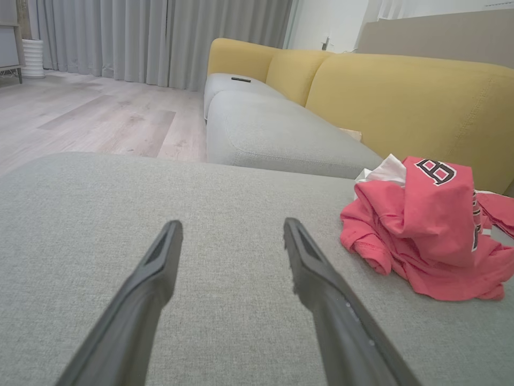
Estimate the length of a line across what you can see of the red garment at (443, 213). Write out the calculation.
Actual size ≈ 13.3 cm
Endpoints: (409, 281), (467, 166)
Size in pixels = √((467 - 409)² + (281 - 166)²) = 129 px
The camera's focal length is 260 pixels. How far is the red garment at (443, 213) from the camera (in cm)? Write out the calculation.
Depth = focal length × actual size / size in pixels = 260 × 13.3 / 129 = 26.8 cm
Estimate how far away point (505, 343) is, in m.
0.24
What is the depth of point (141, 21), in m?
3.14
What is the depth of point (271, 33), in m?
3.36
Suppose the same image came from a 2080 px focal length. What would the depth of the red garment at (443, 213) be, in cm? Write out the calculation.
Depth = focal length × actual size / size in pixels = 2080 × 13.3 / 129 = 214.4 cm
